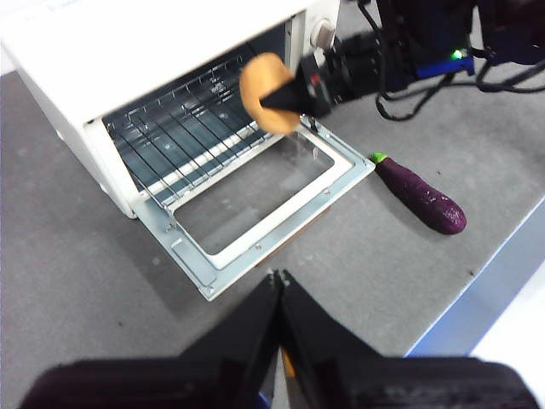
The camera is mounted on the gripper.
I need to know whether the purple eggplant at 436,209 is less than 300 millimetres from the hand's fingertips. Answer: No.
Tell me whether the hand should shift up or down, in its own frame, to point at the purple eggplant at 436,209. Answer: Down.
